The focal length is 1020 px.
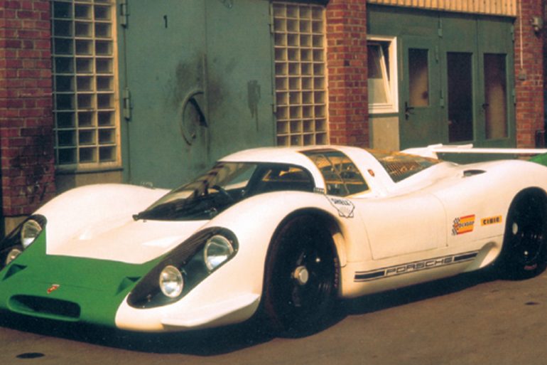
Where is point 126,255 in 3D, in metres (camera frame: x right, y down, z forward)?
(-0.88, 0.43, 6.10)

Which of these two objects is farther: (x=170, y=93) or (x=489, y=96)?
(x=489, y=96)

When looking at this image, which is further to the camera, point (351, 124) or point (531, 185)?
point (351, 124)

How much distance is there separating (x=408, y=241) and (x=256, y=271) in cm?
137

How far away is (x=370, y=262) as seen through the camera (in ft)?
20.8

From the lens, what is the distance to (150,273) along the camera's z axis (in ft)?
18.5

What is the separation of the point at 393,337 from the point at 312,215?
0.86 m

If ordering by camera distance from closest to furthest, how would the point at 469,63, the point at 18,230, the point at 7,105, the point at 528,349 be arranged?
the point at 528,349, the point at 18,230, the point at 7,105, the point at 469,63

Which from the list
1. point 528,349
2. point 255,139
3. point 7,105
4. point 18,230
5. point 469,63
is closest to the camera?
point 528,349

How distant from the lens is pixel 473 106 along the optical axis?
52.5ft

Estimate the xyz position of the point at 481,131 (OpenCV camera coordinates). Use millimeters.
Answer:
(3299, -812, 16141)

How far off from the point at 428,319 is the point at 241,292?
1446 millimetres

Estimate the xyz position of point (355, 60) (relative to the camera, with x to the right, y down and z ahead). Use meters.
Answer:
(1.07, -1.59, 13.29)

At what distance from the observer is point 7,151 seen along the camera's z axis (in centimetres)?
938

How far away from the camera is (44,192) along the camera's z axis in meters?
9.62

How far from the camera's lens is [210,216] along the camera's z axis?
6469 millimetres

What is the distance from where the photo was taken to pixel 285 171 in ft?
23.3

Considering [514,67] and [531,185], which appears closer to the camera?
[531,185]

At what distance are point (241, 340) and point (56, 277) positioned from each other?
3.80ft

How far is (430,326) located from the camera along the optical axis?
20.4ft

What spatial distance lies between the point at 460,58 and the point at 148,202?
9.34m

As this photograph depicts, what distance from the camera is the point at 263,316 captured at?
580 cm

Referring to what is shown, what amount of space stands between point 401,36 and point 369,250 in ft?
27.7
